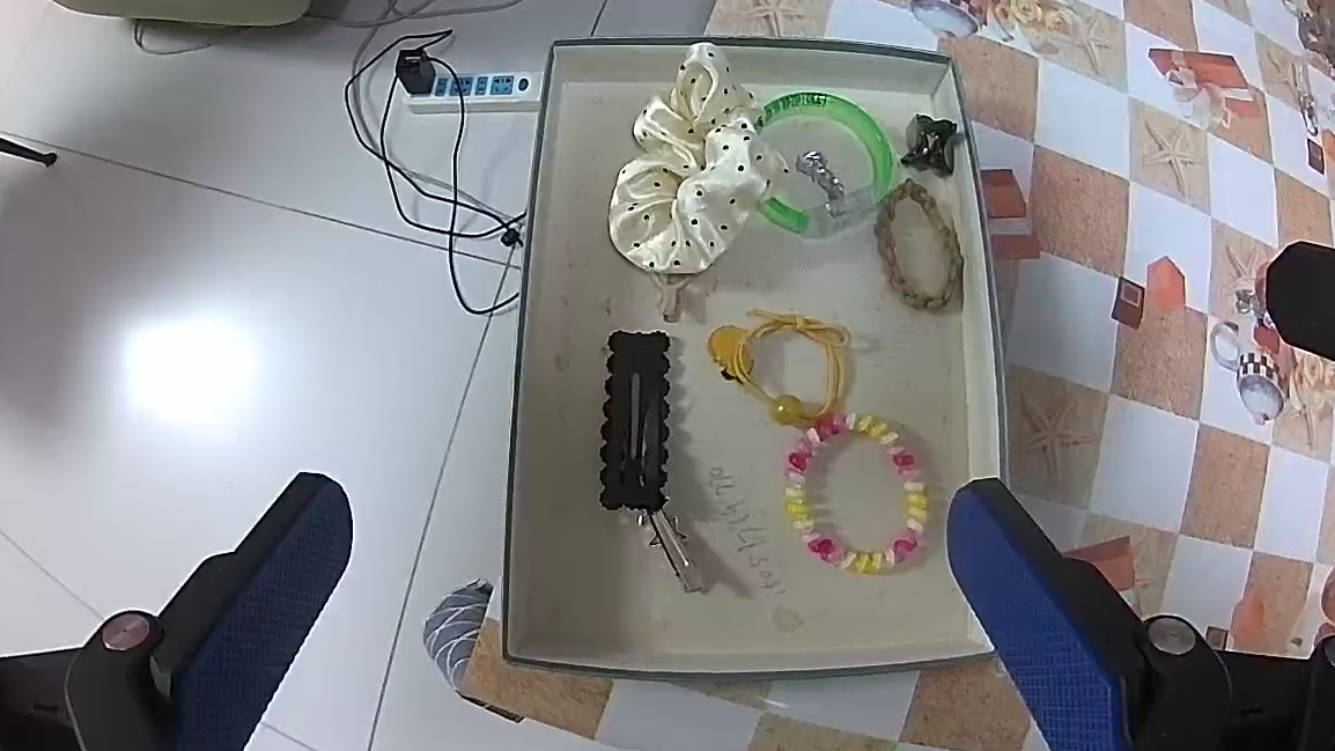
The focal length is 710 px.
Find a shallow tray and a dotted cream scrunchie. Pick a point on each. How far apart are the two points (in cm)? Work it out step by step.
Shallow tray: at (595, 598), depth ≈ 28.8 cm
Dotted cream scrunchie: at (705, 170), depth ≈ 30.9 cm
Offset across the image ≈ 19.2 cm
Depth offset = 30.9 − 28.8 = 2.1 cm
Total distance = √(offset across the image² + depth offset²) = √(19.2² + 2.1²) = 19.3 cm
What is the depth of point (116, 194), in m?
1.032
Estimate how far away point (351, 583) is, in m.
0.822
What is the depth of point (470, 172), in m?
0.990
